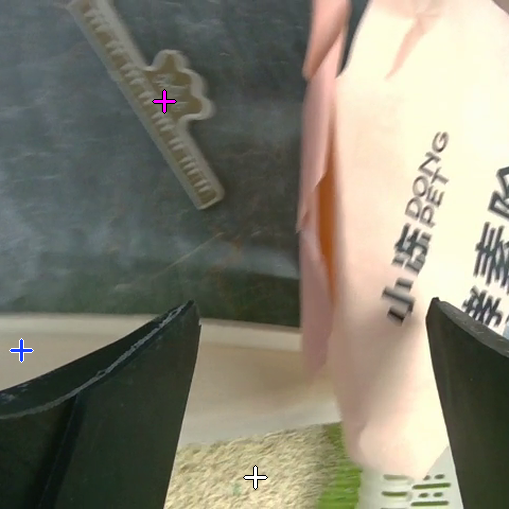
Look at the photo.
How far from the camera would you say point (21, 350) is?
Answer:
I'd say 22.5 cm.
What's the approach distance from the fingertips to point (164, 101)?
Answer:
Approximately 19.4 cm.
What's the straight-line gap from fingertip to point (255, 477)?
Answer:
About 24.4 cm straight-line.
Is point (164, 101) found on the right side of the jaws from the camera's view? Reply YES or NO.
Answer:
NO
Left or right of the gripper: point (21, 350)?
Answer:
The answer is left.
